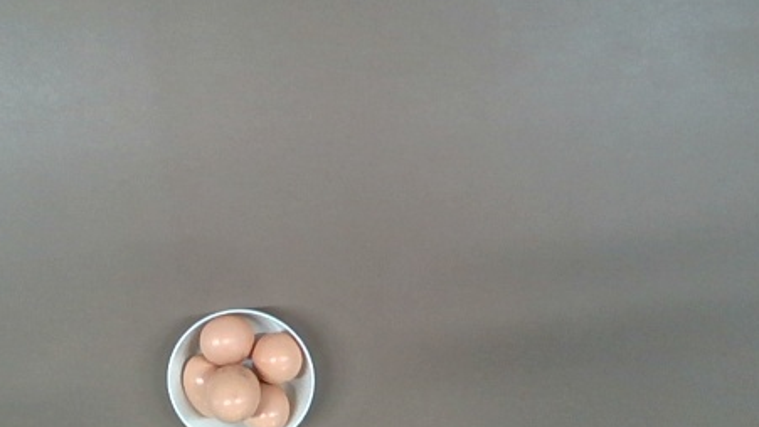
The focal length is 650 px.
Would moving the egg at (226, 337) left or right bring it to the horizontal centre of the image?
Right.
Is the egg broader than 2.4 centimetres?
Yes.
